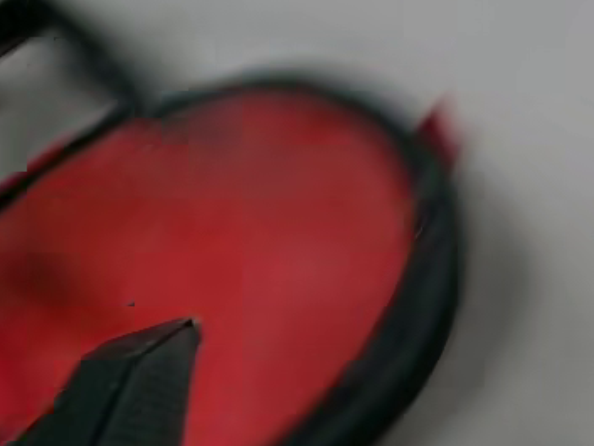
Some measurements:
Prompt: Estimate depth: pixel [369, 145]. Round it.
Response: approx. 0.20 metres

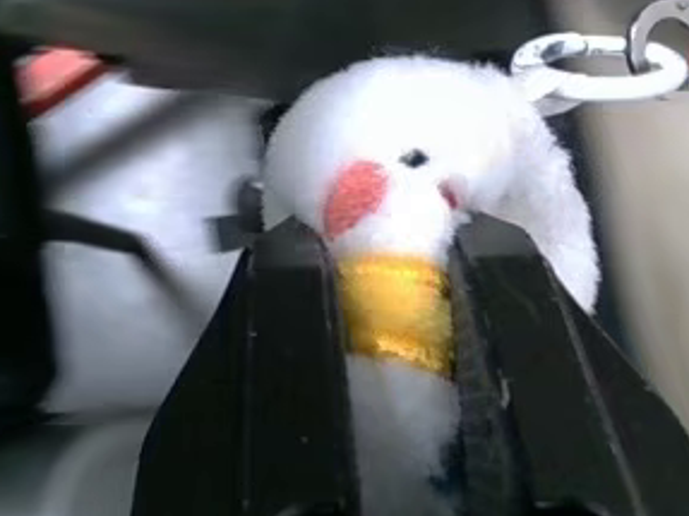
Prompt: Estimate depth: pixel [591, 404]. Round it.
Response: approx. 0.07 metres

